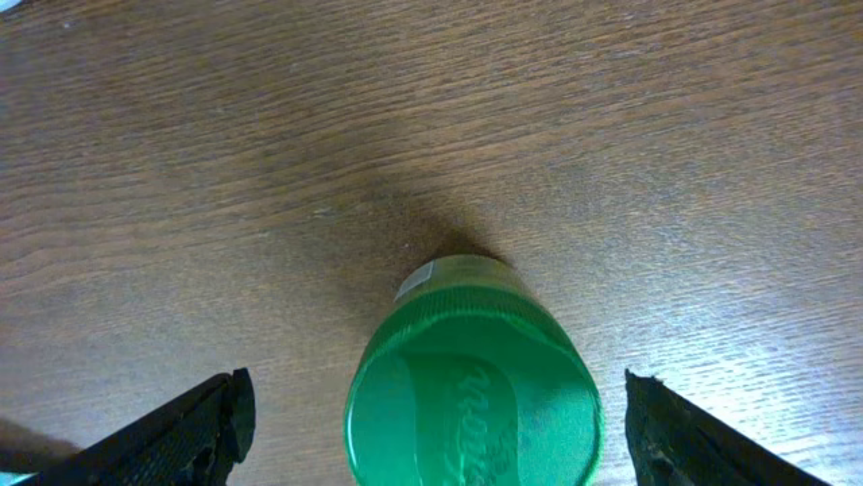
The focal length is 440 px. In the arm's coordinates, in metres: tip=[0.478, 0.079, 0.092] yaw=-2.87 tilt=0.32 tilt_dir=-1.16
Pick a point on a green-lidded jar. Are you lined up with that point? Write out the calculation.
Green-lidded jar: pixel (475, 411)
Going straight down, the gripper lands at: (429, 381)
Gap right in the image ≈ 0.011 m
Gap up in the image ≈ -0.007 m
Image right, in the arm's axes = (cos(yaw), sin(yaw)) = (cos(-2.87), sin(-2.87)) = (-0.963, -0.268)
Image up, in the arm's axes = (-sin(yaw), cos(yaw)) = (0.268, -0.963)
Move = gap right × image right + gap up × image up = 0.011 × (-0.963, -0.268) + (-0.007) × (0.268, -0.963) = (-0.012, 0.004) m
Goal = tip + move = (0.478, 0.079) + (-0.012, 0.004) = (0.466, 0.083) m
Distance to move = √((-0.012)² + 0.004²) = 0.013 m
Lined up (within 0.02 m)? 0.013 < 0.02, so yes
